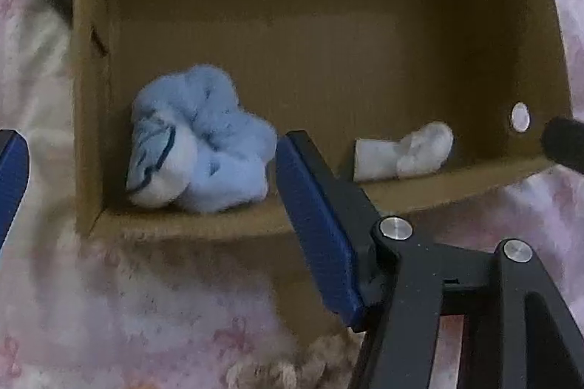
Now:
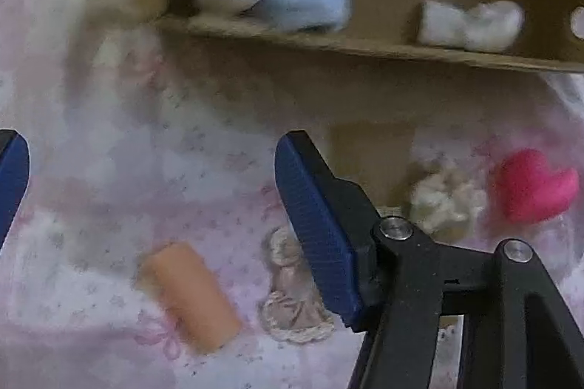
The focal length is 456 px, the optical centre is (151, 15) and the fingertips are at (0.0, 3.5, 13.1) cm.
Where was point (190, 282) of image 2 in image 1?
out of view
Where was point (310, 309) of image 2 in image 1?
out of view
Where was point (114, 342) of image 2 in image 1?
out of view
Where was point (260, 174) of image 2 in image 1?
[210, 324]
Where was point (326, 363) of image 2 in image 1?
out of view
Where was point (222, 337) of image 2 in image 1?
out of view
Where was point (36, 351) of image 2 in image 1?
out of view
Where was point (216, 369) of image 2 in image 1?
out of view
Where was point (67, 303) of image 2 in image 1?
out of view
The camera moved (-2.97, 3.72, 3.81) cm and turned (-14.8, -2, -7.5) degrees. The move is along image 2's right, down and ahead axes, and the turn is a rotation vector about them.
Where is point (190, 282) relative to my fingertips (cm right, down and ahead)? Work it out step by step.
Same point in image 1: out of view, so can't triangulate
Depth: about 16.6 cm
Right of the camera: about 1.6 cm
Down from the camera: about 11.1 cm
Offset = (right, down, depth) - fingertips = (1.6, 11.1, 16.6) - (0.0, 3.5, 13.1) = (1.6, 7.6, 3.5) cm
If I closed now, would that point be between the fingertips? no
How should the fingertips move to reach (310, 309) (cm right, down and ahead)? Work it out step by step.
Same point in image 1: out of view, so can't triangulate
Depth: about 16.4 cm
Right of the camera: about 7.1 cm
Down from the camera: about 13.1 cm
Offset = (right, down, depth) - fingertips = (7.1, 13.1, 16.4) - (0.0, 3.5, 13.1) = (7.1, 9.6, 3.3) cm
If I closed now, would that point be between the fingertips? no
